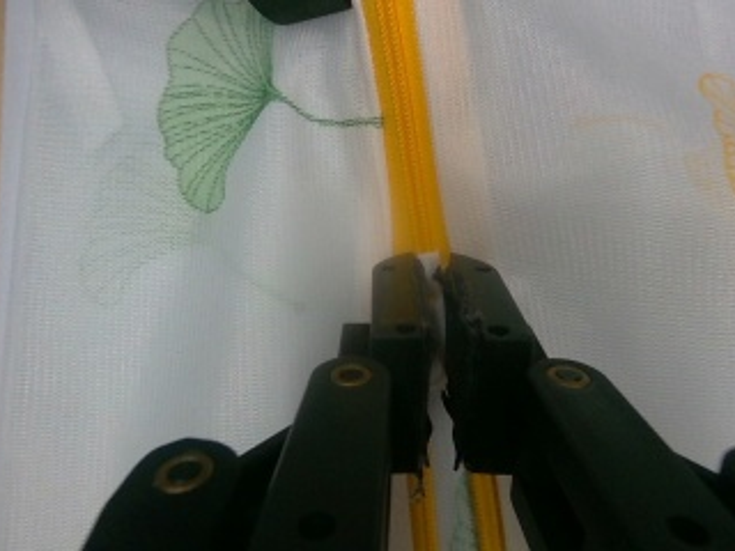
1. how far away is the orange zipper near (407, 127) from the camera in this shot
About 0.109 meters.
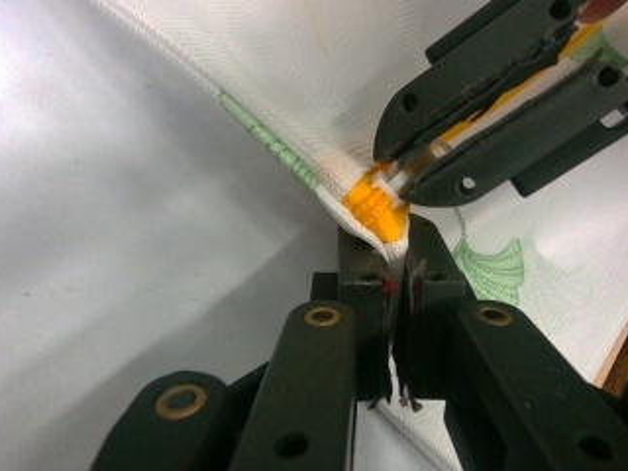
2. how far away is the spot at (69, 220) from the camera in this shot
About 0.103 meters.
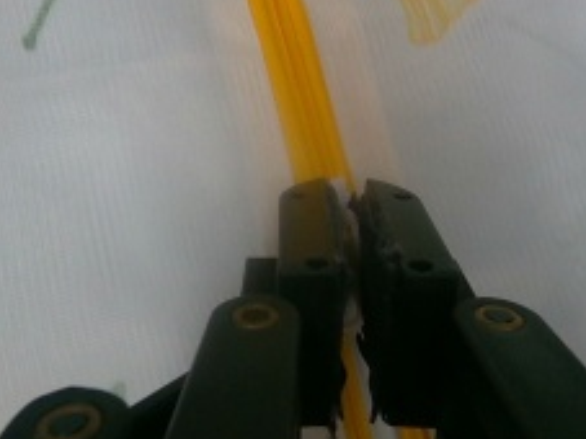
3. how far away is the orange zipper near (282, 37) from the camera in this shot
About 0.109 meters.
